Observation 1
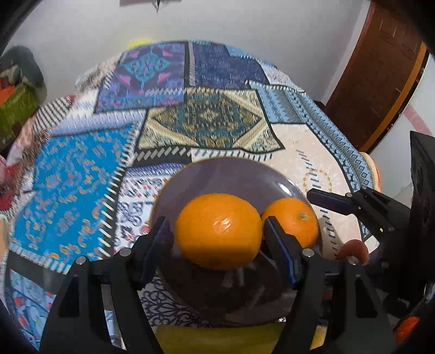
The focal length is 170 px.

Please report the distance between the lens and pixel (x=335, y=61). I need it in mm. 1227
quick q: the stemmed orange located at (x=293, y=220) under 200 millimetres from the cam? Yes
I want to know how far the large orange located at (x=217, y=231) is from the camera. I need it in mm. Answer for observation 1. 96
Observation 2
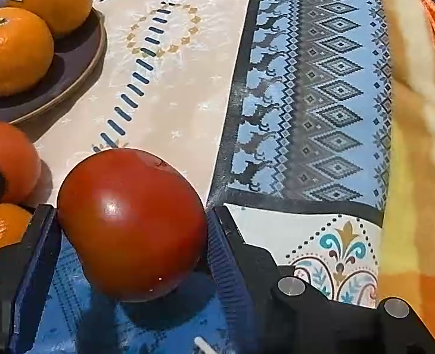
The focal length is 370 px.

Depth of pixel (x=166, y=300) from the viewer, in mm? 147
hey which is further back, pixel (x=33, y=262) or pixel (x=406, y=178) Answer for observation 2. pixel (x=406, y=178)
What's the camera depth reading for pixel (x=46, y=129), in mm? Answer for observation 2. 197
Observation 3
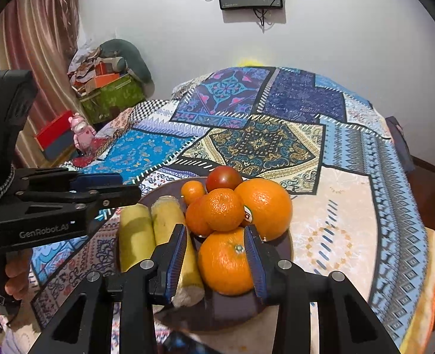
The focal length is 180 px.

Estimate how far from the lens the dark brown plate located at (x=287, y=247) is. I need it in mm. 176
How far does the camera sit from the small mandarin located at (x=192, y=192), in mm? 212
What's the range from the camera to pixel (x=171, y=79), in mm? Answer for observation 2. 209
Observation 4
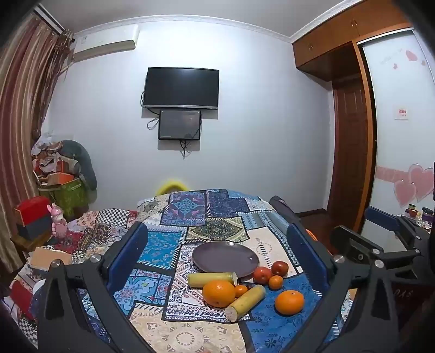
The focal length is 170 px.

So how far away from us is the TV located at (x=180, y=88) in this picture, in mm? 1403
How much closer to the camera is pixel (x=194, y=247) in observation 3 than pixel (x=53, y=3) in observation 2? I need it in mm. 29
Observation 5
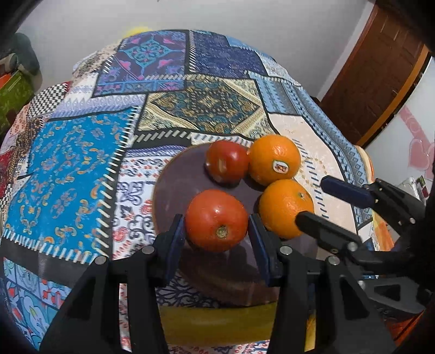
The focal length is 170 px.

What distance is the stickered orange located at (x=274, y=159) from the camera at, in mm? 167
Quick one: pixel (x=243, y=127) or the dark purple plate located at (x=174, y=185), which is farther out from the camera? pixel (x=243, y=127)
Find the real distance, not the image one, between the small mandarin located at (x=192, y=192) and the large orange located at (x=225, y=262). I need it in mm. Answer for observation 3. 97
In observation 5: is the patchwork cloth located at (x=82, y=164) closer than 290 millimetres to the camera Yes
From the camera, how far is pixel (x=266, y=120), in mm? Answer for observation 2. 184
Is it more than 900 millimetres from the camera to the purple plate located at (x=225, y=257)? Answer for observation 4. No
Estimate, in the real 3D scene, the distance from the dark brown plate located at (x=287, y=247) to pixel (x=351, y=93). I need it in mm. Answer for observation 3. 497
